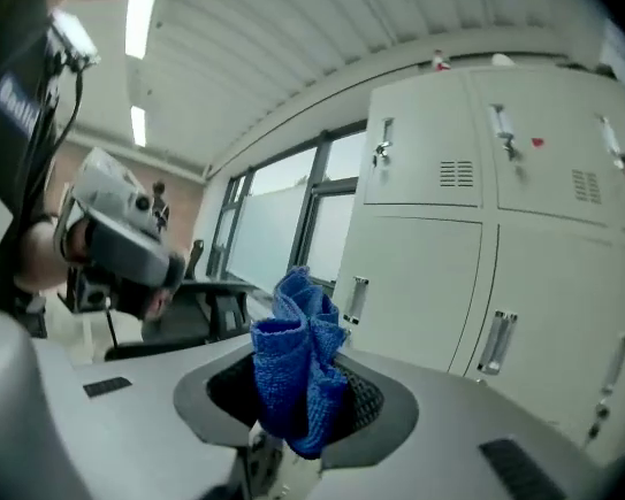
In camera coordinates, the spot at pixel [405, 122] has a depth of 37.3 cm.
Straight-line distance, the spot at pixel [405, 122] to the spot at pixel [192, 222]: 449.4 cm.
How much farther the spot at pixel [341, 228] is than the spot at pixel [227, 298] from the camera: 96.0 cm.
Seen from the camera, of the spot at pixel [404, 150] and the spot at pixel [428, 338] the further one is the spot at pixel [404, 150].
